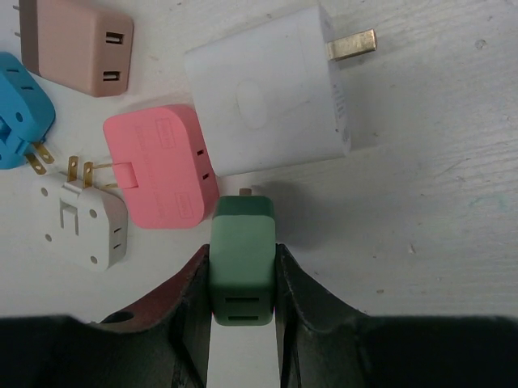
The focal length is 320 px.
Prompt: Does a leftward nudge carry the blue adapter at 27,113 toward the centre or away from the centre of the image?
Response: Away from the centre

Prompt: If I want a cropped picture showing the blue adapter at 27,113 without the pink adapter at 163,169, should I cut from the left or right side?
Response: Right

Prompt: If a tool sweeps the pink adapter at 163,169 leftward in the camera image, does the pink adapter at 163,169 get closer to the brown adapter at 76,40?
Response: Yes

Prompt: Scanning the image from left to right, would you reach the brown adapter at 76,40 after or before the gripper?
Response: Before

